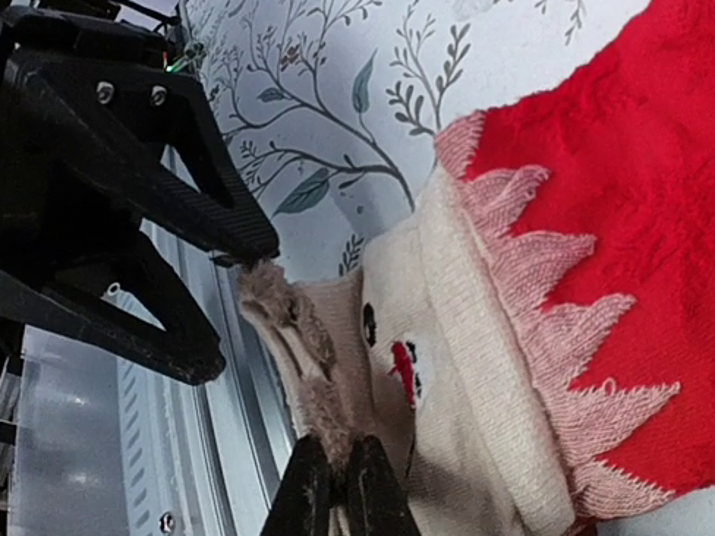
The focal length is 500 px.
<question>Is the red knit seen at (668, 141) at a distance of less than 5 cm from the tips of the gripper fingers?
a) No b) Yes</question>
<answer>a)</answer>
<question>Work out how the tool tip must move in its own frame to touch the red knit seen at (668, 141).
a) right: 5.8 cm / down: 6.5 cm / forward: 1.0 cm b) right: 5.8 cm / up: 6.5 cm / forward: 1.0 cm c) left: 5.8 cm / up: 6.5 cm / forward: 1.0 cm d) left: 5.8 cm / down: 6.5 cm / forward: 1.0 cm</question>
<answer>b)</answer>
